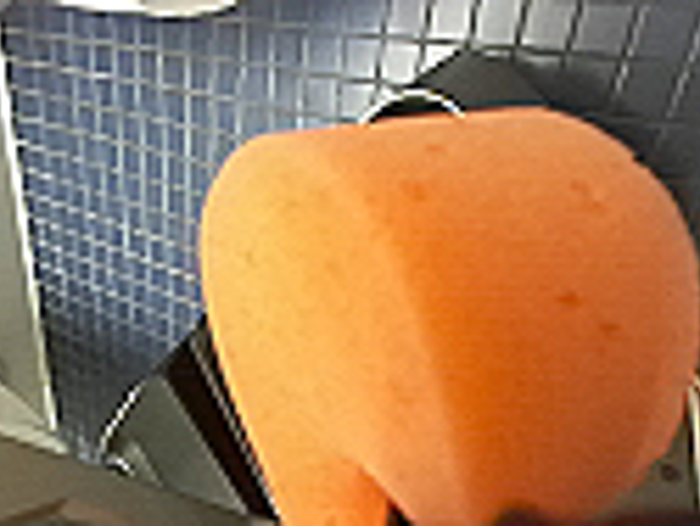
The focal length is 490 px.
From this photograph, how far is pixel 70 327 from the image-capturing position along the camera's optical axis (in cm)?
109.1

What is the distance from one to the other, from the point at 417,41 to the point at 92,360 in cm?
96.9

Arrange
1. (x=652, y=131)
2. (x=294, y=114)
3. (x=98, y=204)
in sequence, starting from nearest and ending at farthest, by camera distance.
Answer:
(x=652, y=131), (x=294, y=114), (x=98, y=204)

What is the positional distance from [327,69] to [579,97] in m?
0.298

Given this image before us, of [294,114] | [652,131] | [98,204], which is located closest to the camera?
[652,131]

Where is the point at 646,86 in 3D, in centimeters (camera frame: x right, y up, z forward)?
(28.1, 16.7, 45.5)

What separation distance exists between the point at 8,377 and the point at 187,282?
1.884ft

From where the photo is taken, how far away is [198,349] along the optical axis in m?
0.553

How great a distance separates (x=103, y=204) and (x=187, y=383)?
520 millimetres

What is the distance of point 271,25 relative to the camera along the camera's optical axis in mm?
633

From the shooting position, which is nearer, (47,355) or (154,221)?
(154,221)

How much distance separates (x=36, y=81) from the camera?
887 mm

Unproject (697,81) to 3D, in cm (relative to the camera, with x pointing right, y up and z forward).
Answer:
(31.7, 16.6, 43.7)

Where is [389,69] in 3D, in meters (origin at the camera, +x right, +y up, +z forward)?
(0.046, 0.226, 0.572)

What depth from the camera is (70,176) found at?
927 millimetres

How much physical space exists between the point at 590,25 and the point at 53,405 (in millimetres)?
1394

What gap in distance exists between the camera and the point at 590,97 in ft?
1.576

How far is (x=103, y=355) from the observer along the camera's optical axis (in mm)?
1067

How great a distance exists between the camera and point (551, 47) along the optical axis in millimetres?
484

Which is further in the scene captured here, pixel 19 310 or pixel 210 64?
pixel 19 310

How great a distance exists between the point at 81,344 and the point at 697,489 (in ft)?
3.762

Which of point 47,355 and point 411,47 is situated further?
point 47,355

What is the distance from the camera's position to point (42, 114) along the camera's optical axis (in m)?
0.909
